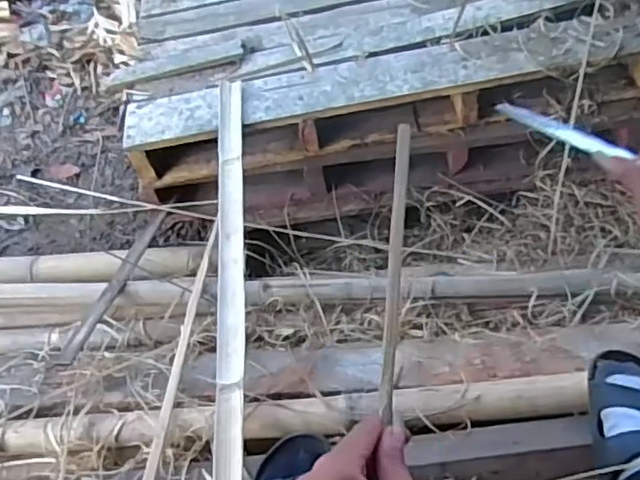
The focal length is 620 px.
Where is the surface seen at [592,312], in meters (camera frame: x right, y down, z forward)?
(0.393, 0.105, 0.891)

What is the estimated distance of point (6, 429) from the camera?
93.5cm

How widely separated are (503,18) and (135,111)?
0.71 metres

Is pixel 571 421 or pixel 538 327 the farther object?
pixel 538 327

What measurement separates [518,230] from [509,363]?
42.2cm

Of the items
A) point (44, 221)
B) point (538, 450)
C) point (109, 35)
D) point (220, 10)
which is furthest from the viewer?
point (109, 35)

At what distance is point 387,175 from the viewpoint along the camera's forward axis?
1.25 m

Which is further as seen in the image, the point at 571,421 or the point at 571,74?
the point at 571,74

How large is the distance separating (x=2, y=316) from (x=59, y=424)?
325 mm

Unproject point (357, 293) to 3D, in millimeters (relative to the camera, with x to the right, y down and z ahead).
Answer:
(62, 87, 1005)

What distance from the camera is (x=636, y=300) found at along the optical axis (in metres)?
0.92

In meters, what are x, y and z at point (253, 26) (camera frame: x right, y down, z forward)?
(-0.138, -0.440, 1.275)

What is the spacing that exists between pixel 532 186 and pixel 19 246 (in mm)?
1153

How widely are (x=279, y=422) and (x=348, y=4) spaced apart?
0.86 metres

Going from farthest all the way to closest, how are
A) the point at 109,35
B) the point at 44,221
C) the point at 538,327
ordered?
the point at 109,35, the point at 44,221, the point at 538,327

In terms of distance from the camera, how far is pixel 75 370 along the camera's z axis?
1.00m

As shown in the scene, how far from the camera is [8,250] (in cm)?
143.9

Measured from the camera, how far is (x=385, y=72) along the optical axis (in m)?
1.12

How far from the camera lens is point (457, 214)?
1252 mm

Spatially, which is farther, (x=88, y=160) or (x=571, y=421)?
(x=88, y=160)

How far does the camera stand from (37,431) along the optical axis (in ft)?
3.01

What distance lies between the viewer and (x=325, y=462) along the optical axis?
0.34 meters

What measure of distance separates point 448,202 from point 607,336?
0.45m
